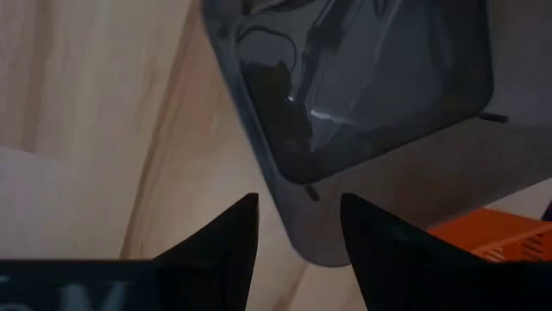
What's the camera's distance to the surface at <301, 149>? 20.5 cm from the camera.
how far is the surface at <301, 149> from the surface at <437, 43> in real life approx 12.6 cm
What's the range from the camera to the surface at <186, 155>? It's 19.1 cm away.
Can you tell how far the surface at <71, 76> is from the camera? About 16.6 cm.
Please give distance of the surface at <71, 76> from the surface at <309, 187>. That's roughly 17.1 cm.
